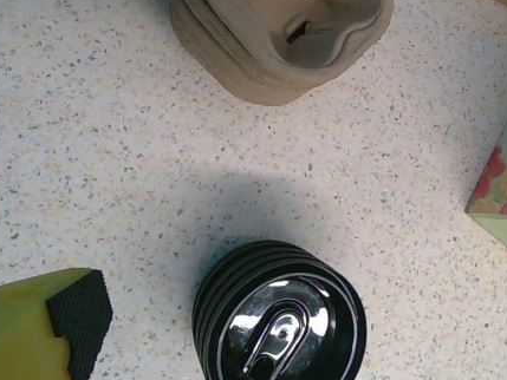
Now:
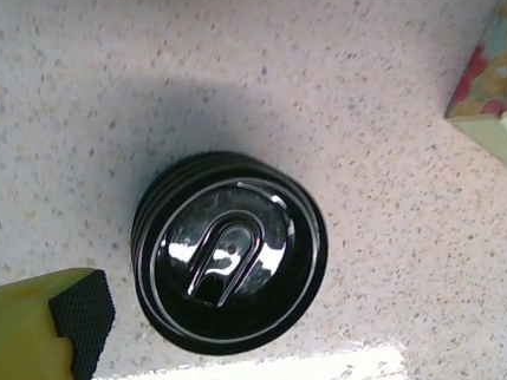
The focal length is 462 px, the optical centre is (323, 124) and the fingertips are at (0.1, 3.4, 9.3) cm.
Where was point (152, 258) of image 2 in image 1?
[220, 341]
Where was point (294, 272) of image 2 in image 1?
[334, 357]
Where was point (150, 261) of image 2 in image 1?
[218, 343]
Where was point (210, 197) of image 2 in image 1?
[269, 287]
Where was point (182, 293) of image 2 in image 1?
[237, 371]
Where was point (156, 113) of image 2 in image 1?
[217, 203]
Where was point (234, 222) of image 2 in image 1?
[286, 309]
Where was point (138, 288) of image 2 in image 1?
[204, 367]
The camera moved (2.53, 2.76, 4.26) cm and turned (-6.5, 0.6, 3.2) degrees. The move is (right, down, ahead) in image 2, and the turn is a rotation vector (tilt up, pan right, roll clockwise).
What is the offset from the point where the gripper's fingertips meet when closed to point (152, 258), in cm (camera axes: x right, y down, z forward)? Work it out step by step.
Same point in image 1: (220, 341)
Lens distortion: small
With the camera's turn undone = (220, 341) rotated by (6.5, -0.6, -3.2) degrees = (230, 286)
Parallax in x = 230 - 152 = 78 px
Pixels from centre = 230 - 323 = -93 px
Depth = (focal length × move right - pixels from centre × move ahead) / parallax = (462 × 2.53 - (-93) × 4.26) / 78 = (1168.86 - (-396.18)) / 78 = 1565.04 / 78 = 20.1 cm
Right of the camera = (x - centre x) × depth / focal length = (152 - 323) × 20.1 / 462 = -7.4 cm
Down from the camera = (y - centre y) × depth / focal length = (258 - 124) × 20.1 / 462 = 5.8 cm
Offset = (right, down, depth) - fingertips = (-7.4, 5.8, 20.1) - (0.1, 3.4, 9.3) = (-7.5, 2.4, 10.8) cm
Is that point where the fingertips would close? no
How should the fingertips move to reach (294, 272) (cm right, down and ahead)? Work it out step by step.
Same point in image 1: (334, 357)
Lens distortion: small
With the camera's turn undone = (334, 357) rotated by (6.5, -0.6, -3.2) degrees = (340, 294)
Parallax in x = 340 - 294 = 46 px
Pixels from centre = 340 - 323 = 17 px
Depth = (focal length × move right - pixels from centre × move ahead) / parallax = (462 × 2.53 - 17 × 4.26) / 46 = (1168.86 - 72.42) / 46 = 1096.44 / 46 = 23.8 cm
Right of the camera = (x - centre x) × depth / focal length = (294 - 323) × 23.8 / 462 = -1.5 cm
Down from the camera = (y - centre y) × depth / focal length = (272 - 124) × 23.8 / 462 = 7.6 cm
Offset = (right, down, depth) - fingertips = (-1.5, 7.6, 23.8) - (0.1, 3.4, 9.3) = (-1.6, 4.2, 14.5) cm
Is that point where the fingertips would close? no
